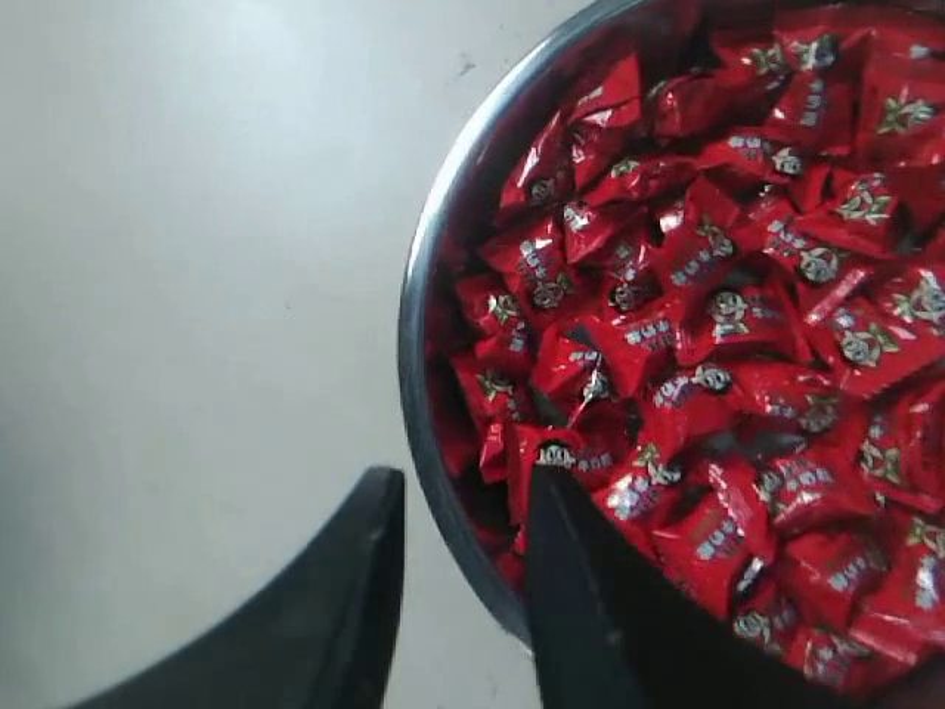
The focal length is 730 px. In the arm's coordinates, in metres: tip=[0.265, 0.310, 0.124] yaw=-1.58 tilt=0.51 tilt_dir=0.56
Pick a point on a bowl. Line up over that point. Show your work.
Bowl: at (496, 136)
Spot straight below the gripper: (566, 450)
Error right in the image ~ -0.021 m
Error up in the image ~ 0.099 m
Image right, in the arm's axes = (cos(yaw), sin(yaw)) = (cos(-1.58), sin(-1.58)) = (-0.009, -1.000)
Image up, in the arm's axes = (-sin(yaw), cos(yaw)) = (1.000, -0.009)
Move = error right * image right + error up * image up = -0.021 * (-0.009, -1.000) + 0.099 * (1.000, -0.009) = (0.099, 0.020) m
Goal = tip + move = (0.265, 0.310) + (0.099, 0.020) = (0.364, 0.330) m
Length of the move = sqrt(0.099**2 + 0.020**2) = 0.101 m
Lined up to begin with (within 0.02 m)? 0.101 >= 0.02, so no
